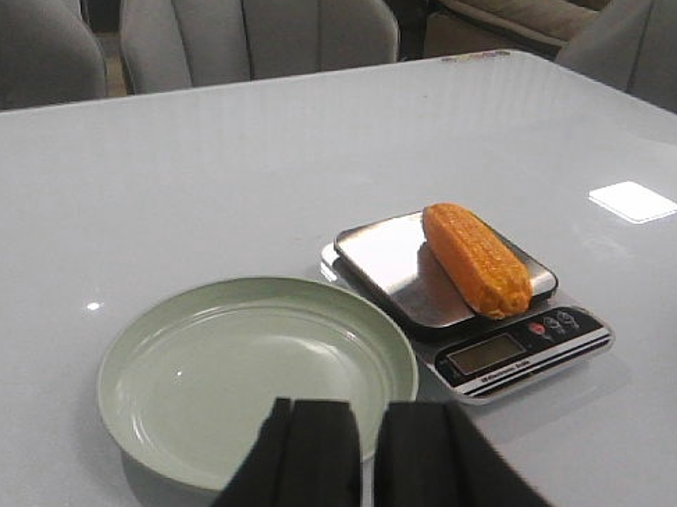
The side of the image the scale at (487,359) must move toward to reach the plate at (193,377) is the left.
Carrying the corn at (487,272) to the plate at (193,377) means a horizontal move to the left in the frame.
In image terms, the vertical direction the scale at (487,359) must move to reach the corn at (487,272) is up.
